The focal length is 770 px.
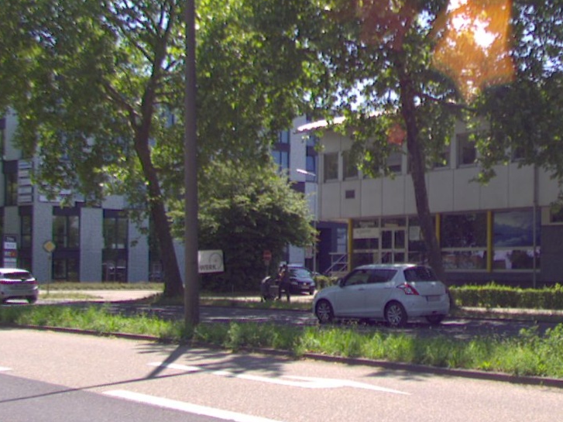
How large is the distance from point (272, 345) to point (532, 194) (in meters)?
20.9

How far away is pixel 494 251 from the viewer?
33261 millimetres

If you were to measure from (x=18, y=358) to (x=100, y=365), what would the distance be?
203cm

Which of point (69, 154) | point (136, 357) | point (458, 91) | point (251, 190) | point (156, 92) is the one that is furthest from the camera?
point (251, 190)

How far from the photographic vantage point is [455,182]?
3425cm

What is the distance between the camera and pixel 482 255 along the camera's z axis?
36893 mm

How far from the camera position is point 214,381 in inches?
399

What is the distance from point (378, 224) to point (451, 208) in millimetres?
5536

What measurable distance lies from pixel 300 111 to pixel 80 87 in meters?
7.30

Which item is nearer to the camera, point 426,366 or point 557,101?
point 426,366

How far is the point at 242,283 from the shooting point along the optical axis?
46.4m

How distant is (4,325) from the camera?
67.9ft

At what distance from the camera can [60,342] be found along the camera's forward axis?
16432 millimetres

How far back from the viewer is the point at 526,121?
20.2 m

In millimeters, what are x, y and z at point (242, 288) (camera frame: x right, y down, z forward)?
(-2189, 4488, 46467)

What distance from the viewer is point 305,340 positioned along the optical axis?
41.4 ft

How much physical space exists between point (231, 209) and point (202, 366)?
33232mm

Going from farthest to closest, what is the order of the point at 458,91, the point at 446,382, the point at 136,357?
the point at 458,91
the point at 136,357
the point at 446,382

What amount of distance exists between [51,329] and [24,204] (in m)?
51.3

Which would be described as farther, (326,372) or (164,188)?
(164,188)

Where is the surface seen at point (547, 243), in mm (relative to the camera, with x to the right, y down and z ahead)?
(11018, 1301, 30865)

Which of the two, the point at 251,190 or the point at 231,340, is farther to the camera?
the point at 251,190

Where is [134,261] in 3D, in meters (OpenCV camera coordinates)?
(-12.61, 4.37, 70.65)
